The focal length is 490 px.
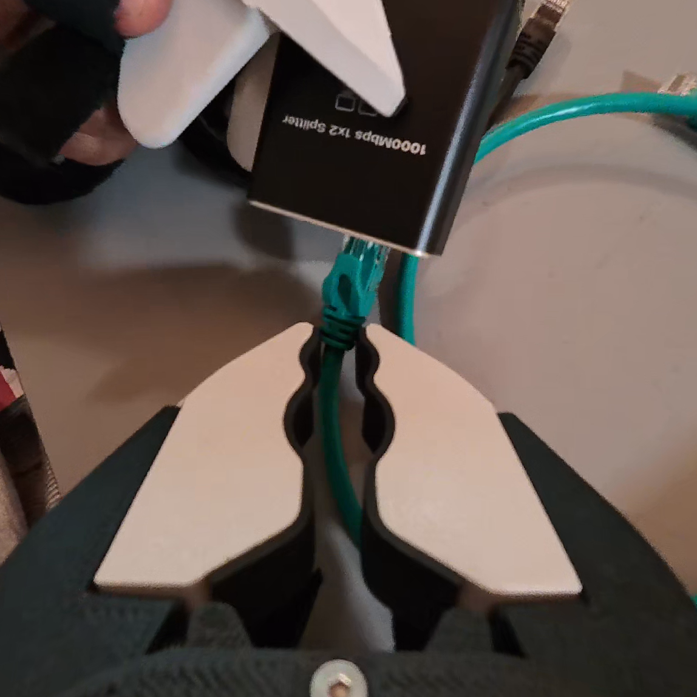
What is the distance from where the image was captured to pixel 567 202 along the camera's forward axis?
0.179m

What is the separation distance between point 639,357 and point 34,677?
17.0cm

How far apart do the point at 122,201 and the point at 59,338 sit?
57mm

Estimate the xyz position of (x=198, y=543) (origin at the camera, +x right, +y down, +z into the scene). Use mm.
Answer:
(-21, 28, 69)

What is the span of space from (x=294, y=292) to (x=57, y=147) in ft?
0.262

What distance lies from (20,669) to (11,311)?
15.5 cm

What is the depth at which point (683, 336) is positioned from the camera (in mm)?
161

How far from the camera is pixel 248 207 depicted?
184 mm

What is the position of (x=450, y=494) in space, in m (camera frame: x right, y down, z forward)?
(0.016, 0.023, 0.078)

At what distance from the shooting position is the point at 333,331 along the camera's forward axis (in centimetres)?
13.6

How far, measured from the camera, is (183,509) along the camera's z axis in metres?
0.074

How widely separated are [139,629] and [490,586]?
0.045 meters

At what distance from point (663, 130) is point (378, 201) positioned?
0.141 meters

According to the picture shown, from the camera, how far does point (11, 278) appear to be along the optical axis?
179 millimetres

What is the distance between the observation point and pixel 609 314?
165 millimetres

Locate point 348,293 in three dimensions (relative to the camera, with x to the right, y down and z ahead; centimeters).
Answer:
(0.0, -1.5, 13.3)

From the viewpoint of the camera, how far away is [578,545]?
0.071 metres

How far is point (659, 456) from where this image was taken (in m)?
0.150
